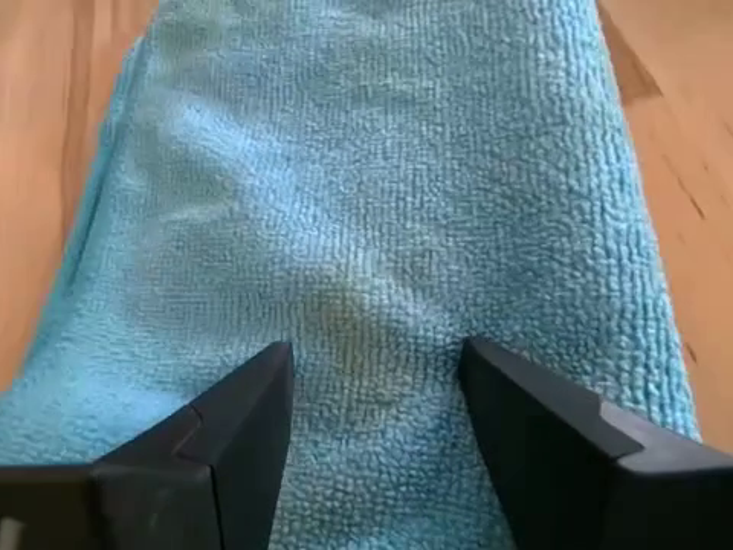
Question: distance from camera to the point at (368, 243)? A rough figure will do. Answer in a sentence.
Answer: Relative to the camera, the point at (368, 243) sits at a depth of 12 cm.

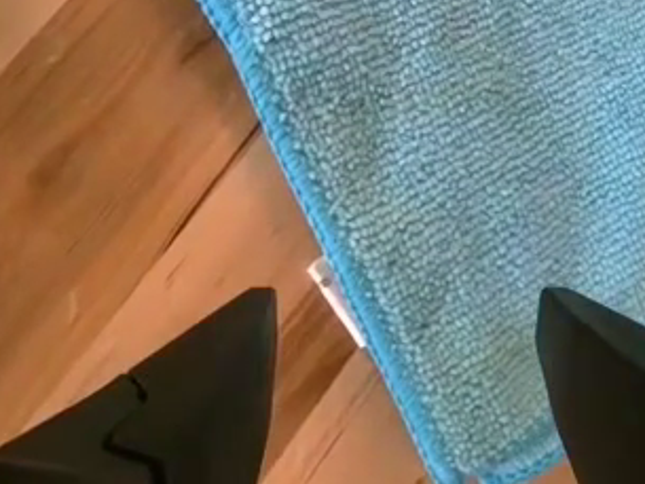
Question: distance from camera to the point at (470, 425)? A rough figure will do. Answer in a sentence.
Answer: Relative to the camera, the point at (470, 425) sits at a depth of 14 cm.

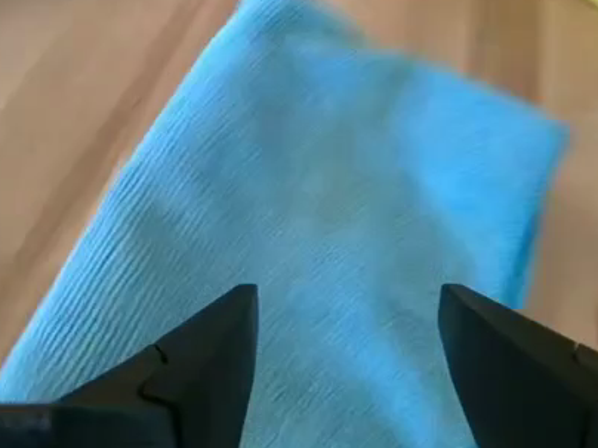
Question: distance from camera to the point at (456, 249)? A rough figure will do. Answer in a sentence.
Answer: Relative to the camera, the point at (456, 249) sits at a depth of 20 cm.

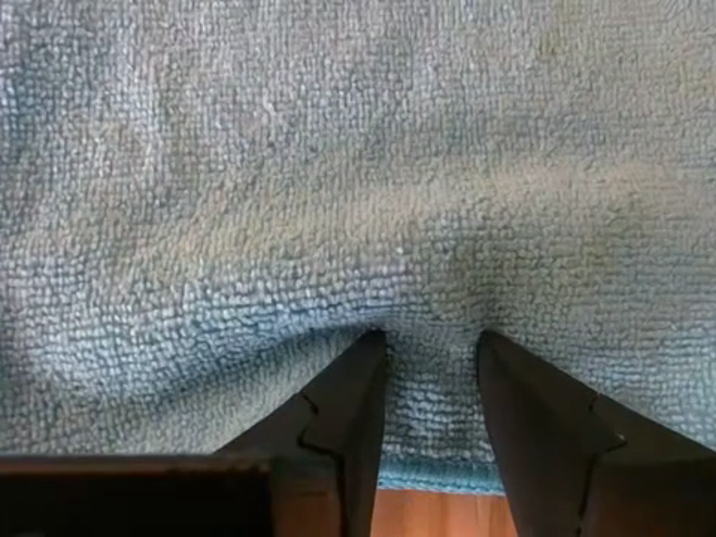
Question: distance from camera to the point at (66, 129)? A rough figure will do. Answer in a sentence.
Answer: Relative to the camera, the point at (66, 129) sits at a depth of 12 cm.

